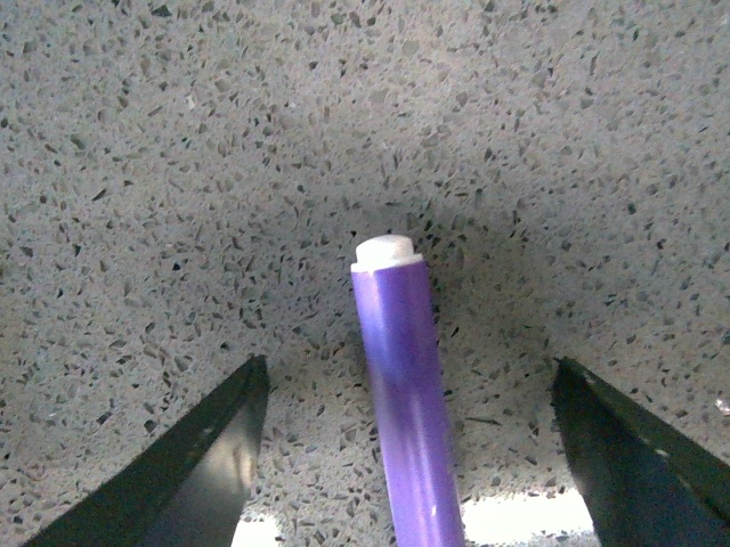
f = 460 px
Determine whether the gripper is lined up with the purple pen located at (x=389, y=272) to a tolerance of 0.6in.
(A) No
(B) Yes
(A)
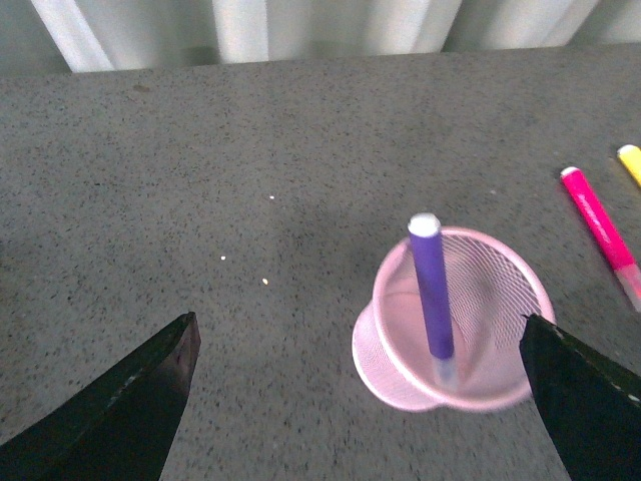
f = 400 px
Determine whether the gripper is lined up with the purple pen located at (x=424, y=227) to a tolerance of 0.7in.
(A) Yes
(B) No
(B)
